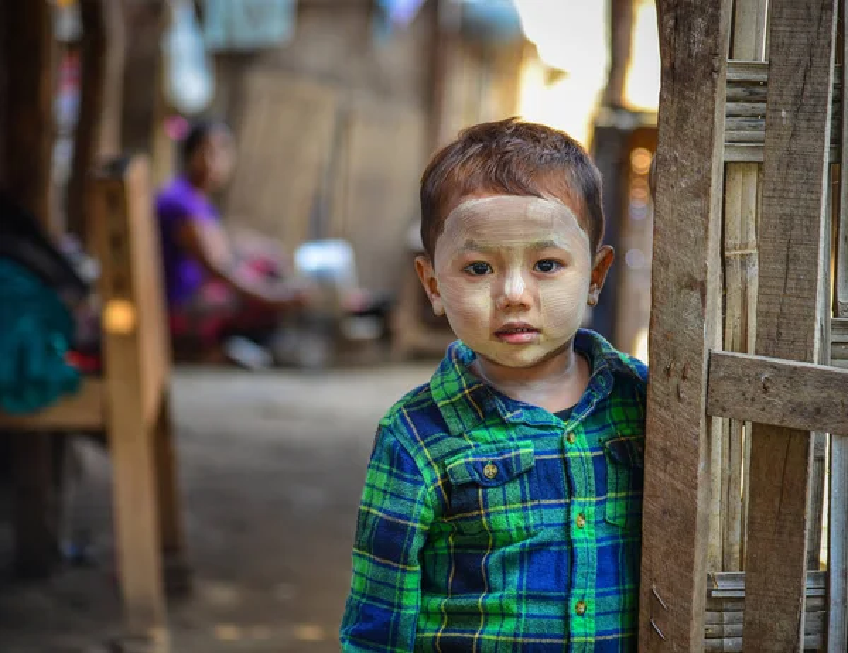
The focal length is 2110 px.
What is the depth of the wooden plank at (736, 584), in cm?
153.1
